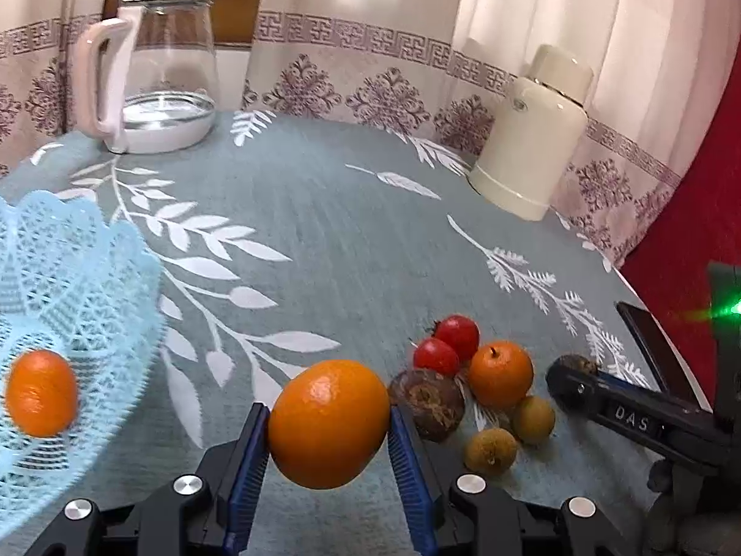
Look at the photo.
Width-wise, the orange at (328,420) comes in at 1.3 inches.
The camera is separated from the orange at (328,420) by 4.1 inches.
